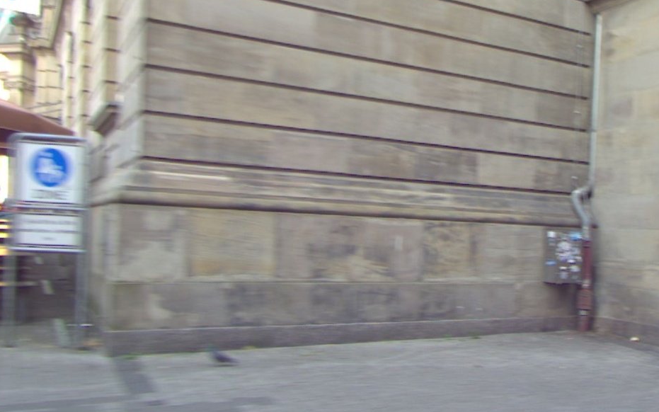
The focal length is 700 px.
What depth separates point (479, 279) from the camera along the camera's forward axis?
9.06 metres

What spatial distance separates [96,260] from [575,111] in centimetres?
683

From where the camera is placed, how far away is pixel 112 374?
655 cm

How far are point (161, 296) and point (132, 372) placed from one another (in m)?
0.97

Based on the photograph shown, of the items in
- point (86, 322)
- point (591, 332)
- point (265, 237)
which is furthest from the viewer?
point (591, 332)

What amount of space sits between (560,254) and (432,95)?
2.75m

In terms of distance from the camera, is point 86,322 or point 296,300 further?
point 86,322

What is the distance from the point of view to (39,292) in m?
11.2

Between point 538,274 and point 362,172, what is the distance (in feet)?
9.62

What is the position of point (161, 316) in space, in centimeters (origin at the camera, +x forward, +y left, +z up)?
(741, 171, -110)

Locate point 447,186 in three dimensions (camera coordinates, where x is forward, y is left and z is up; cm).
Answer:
(921, -157, 25)

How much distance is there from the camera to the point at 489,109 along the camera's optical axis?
950cm

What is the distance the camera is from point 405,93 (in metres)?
9.01

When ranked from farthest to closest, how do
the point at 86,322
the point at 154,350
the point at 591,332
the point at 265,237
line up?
the point at 591,332 → the point at 86,322 → the point at 265,237 → the point at 154,350

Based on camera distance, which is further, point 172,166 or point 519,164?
point 519,164

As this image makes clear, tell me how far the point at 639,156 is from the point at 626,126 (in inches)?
20.5

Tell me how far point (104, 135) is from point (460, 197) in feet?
16.8

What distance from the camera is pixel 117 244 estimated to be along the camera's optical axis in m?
7.36

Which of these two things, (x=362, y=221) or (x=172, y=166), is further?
(x=362, y=221)

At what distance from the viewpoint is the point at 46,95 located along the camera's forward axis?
72.5ft

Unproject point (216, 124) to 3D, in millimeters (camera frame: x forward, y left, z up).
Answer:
(8016, 1222, 854)

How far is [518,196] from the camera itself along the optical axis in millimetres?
9620

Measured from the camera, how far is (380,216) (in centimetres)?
853
